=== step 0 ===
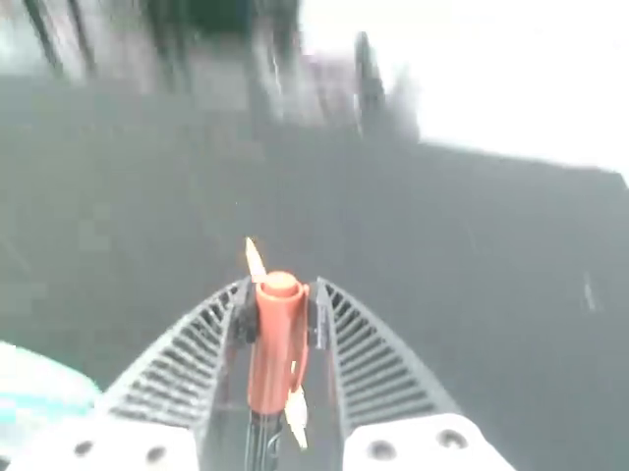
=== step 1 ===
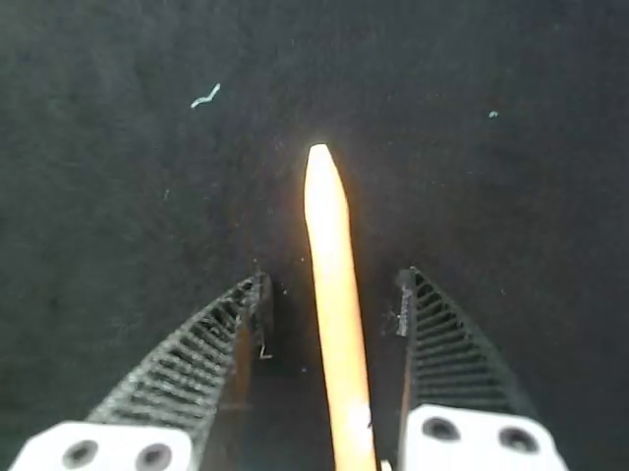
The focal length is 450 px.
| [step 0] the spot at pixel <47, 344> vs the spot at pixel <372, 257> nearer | the spot at pixel <47, 344> |
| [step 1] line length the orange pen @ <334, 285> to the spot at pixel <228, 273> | 1.2 inches |
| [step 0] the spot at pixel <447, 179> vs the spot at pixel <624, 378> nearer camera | the spot at pixel <624, 378> |
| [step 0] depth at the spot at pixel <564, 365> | 15.0 inches |
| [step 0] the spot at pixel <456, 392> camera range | 13.9 inches |
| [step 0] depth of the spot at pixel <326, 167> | 19.7 inches |
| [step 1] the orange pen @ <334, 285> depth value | 4.5 inches |
